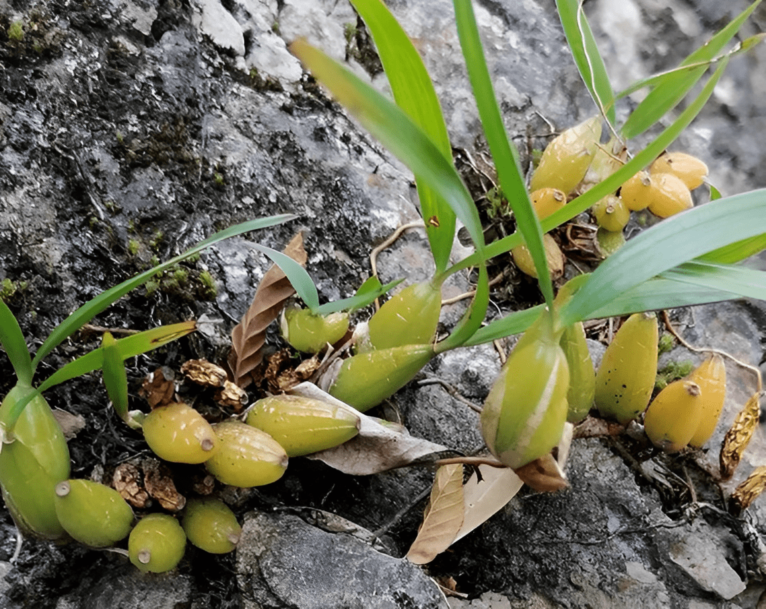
> I'd like the distance from the camera to the dried papery sheath at (739, 436).
29.7 centimeters
> Is it pixel (396, 513) or pixel (729, 323) that's farther from the camera?
Pixel (729, 323)
> In this picture, how far from the camera is pixel (176, 89)?
32.3 centimeters
> What depth would a depth sensor at the camera report for pixel (744, 157)?
44.4 centimeters
> Next, the distance between pixel (729, 323) and the dried papery sheath at (739, 436).
10.5 centimeters
